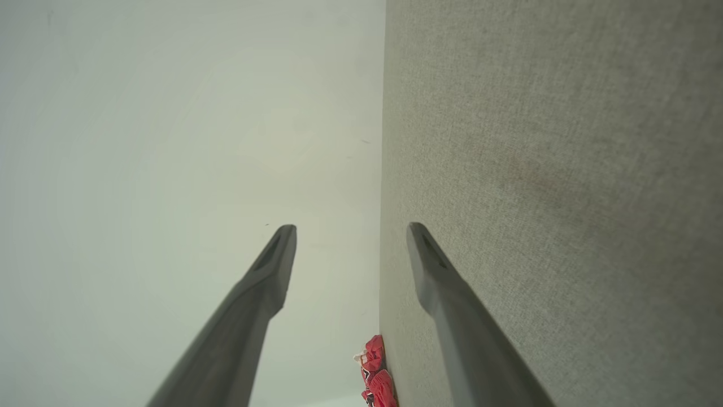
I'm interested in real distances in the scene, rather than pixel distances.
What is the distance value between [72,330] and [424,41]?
3.691ft

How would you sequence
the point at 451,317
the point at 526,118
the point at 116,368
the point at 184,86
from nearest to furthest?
the point at 451,317 < the point at 526,118 < the point at 184,86 < the point at 116,368

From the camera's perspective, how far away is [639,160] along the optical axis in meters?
0.088

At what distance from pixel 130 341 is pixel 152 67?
0.773 m

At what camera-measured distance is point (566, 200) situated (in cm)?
11.6

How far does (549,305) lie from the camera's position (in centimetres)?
13.3

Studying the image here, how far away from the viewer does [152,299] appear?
0.773 meters

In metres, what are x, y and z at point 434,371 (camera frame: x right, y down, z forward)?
(0.074, 0.152, 0.281)

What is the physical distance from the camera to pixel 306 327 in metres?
0.930

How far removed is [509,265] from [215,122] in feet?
1.949

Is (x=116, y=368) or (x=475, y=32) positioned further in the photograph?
(x=116, y=368)

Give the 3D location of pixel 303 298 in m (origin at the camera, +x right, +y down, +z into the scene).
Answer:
(-0.185, 0.230, 0.853)

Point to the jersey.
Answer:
[377,370]

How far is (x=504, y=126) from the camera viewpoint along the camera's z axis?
142mm

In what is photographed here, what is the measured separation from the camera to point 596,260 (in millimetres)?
108

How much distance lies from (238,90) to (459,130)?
0.497 metres

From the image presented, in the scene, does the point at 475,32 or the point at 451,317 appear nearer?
the point at 451,317

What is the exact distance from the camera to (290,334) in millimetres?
940
